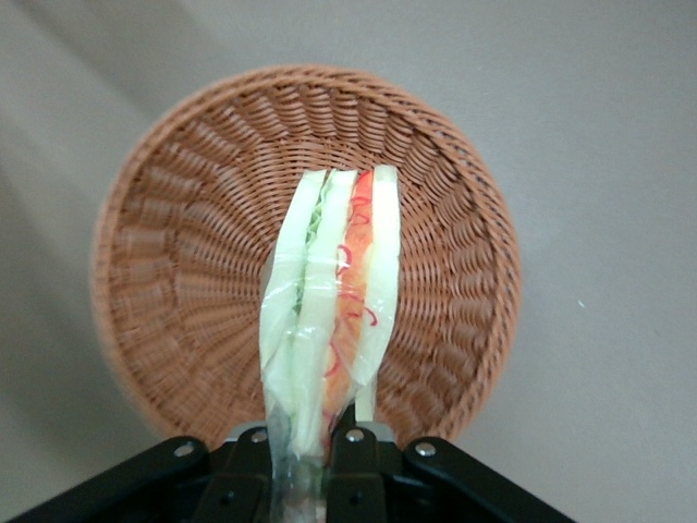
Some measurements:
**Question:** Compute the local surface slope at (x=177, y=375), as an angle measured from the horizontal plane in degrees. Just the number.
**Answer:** 55

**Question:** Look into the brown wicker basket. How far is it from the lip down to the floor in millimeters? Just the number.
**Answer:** 45

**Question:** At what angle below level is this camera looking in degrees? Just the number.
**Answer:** 83

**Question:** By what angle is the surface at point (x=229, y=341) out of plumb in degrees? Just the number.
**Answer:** 87

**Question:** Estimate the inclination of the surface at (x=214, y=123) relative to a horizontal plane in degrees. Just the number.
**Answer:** 58

